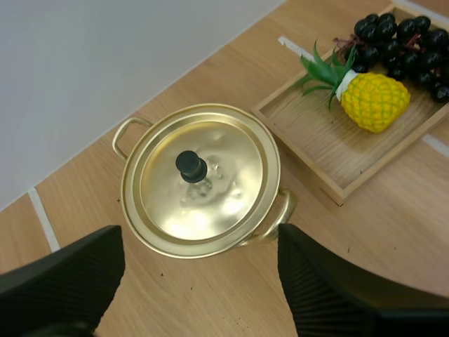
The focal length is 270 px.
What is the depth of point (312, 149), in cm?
33.3
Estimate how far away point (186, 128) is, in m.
0.307
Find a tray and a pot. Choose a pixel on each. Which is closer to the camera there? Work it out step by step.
Tray: pixel (315, 133), depth: about 34.1 cm
Pot: pixel (199, 179), depth: about 26.8 cm
Comparison: 26.8 < 34.1
Answer: pot
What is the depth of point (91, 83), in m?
0.357
